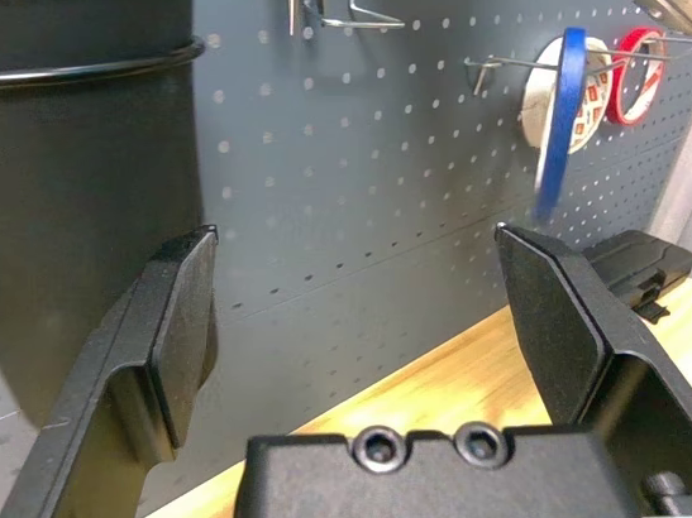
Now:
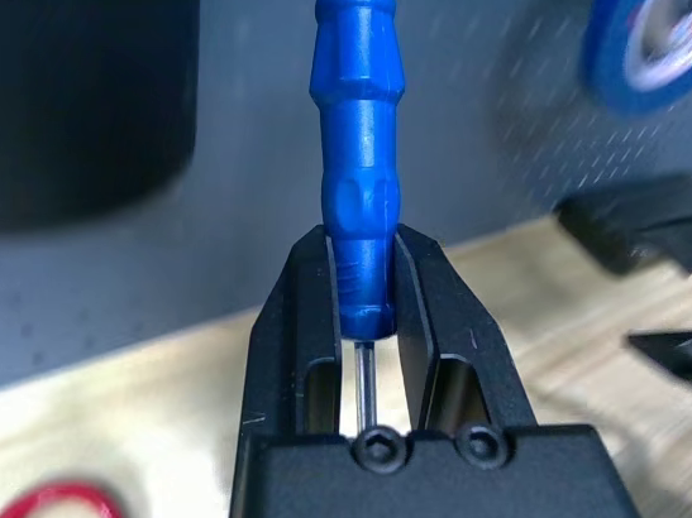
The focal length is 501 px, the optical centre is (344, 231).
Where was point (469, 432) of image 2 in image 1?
on the gripper
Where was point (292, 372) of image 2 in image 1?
on the gripper
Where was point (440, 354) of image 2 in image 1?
on the gripper
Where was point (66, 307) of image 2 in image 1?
hidden
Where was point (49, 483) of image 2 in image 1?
out of view
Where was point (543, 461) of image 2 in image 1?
on the gripper
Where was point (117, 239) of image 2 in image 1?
hidden
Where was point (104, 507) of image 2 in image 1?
out of view
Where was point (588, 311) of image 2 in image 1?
hidden
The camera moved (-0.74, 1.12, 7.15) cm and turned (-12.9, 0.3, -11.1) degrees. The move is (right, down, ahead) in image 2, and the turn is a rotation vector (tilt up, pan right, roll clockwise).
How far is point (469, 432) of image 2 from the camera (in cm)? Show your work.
Same point in image 1: it moves with the camera, so can't triangulate
Depth by eye ≈ 6.4 cm
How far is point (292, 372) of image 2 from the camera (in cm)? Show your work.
Same point in image 1: it moves with the camera, so can't triangulate
Depth by eye ≈ 8.2 cm
